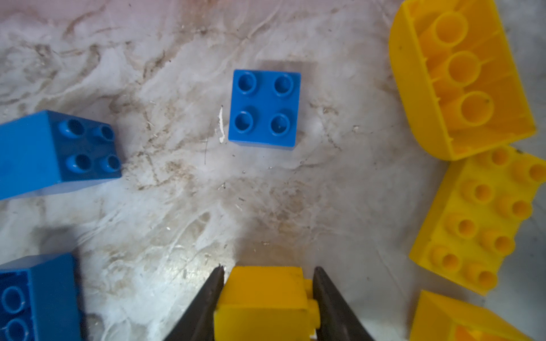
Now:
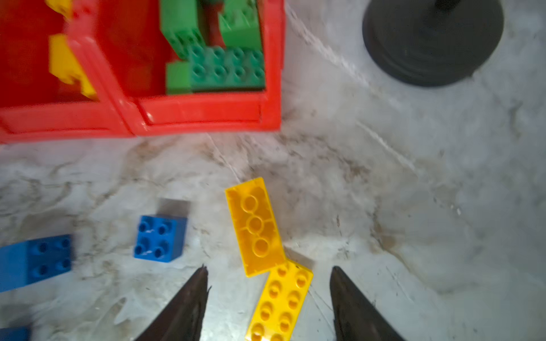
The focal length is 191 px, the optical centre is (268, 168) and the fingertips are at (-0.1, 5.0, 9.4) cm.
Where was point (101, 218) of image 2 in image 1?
[154, 97]
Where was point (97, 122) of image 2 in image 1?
out of view
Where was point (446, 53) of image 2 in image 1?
out of view
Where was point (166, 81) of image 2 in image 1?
out of view
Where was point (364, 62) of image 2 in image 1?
out of view
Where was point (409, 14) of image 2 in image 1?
out of view
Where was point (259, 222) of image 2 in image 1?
[471, 64]
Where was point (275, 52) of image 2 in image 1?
out of view
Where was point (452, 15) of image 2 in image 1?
out of view
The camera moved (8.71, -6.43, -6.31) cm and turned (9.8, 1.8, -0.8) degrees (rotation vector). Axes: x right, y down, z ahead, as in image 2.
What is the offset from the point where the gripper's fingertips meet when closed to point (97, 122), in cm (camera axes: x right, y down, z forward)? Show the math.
Same point in image 1: out of view, so can't triangulate
Depth: about 15.3 cm
Right of the camera: about -13.7 cm
Down from the camera: about -3.5 cm
From the fingertips = (right, down, depth) - fingertips = (-13.7, -3.5, 15.3) - (-0.1, 5.0, 9.4) = (-13.6, -8.5, 5.9) cm
Would closing now pinch that exact spot? no
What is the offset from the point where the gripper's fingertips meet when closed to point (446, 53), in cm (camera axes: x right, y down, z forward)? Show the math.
Same point in image 1: out of view, so can't triangulate
Depth: about 16.2 cm
Right of the camera: about 15.1 cm
Down from the camera: about -9.1 cm
From the fingertips = (right, down, depth) - fingertips = (15.1, -9.1, 16.2) - (-0.1, 5.0, 9.4) = (15.2, -14.1, 6.8) cm
Would closing now pinch that exact spot? no
